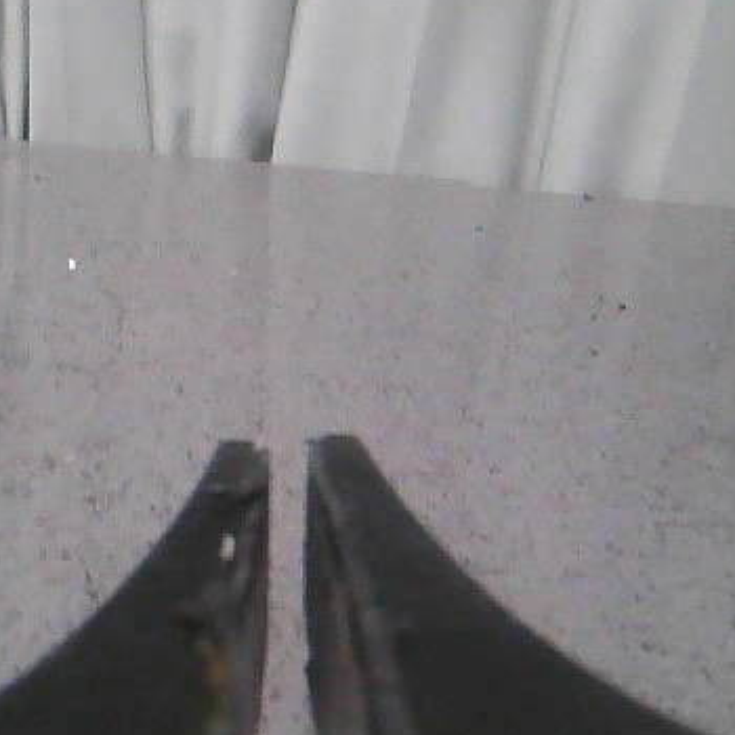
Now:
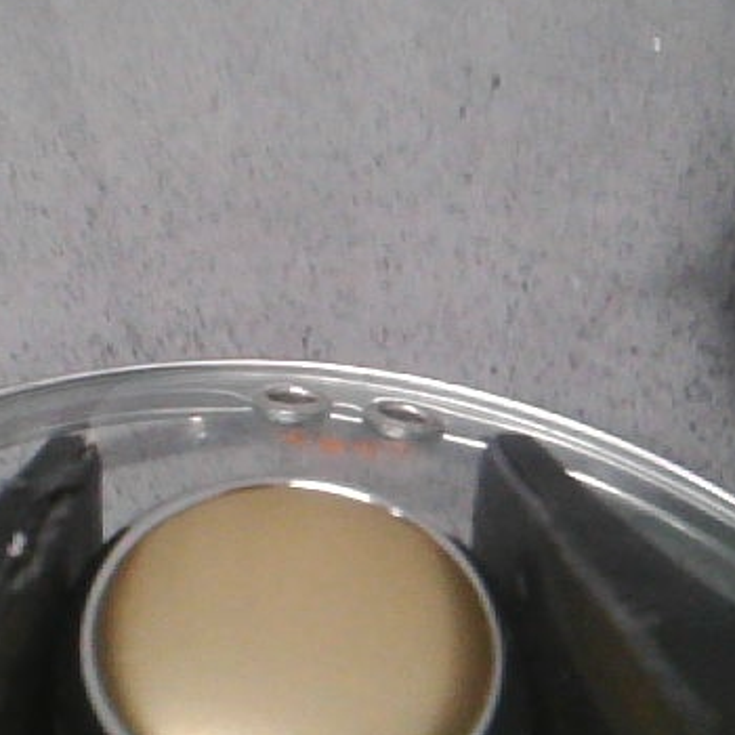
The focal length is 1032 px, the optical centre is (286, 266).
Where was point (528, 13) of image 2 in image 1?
[652, 276]
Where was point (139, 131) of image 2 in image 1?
[346, 278]
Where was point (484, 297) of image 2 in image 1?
[599, 416]
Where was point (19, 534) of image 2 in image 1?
on the gripper
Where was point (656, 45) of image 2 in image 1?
out of view
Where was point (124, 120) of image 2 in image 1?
[335, 270]
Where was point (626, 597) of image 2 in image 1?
on the gripper
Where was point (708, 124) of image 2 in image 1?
out of view
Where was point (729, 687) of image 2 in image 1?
on the gripper
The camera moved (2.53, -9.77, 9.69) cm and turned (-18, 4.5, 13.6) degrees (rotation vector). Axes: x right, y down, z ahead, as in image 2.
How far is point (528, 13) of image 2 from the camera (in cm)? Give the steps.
In image 1: (652, 276)
Lens distortion: small
Corrected for the turn = (652, 276) rotated by (18, -4.5, -13.6) degrees = (535, -134)
Parallax in y = -134 - 13 = -147 px
Pixels from centre = -134 - 266 = -400 px
Depth = (focal length × move down - pixels from centre × move ahead) / parallax = (1032 × (-9.77) - (-400) × 9.69) / (-147) = (-10082.64 - (-3876)) / (-147) = -6206.64 / (-147) = 42.2 cm
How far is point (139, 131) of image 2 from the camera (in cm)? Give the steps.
In image 1: (346, 278)
Lens distortion: small
Corrected for the turn = (346, 278) rotated by (18, -4.5, -13.6) degrees = (227, -58)
Parallax in y = -58 - 131 = -189 px
Pixels from centre = -58 - 266 = -324 px
Depth = (focal length × move down - pixels from centre × move ahead) / parallax = (1032 × (-9.77) - (-324) × 9.69) / (-189) = (-10082.64 - (-3139.56)) / (-189) = -6943.08 / (-189) = 36.7 cm
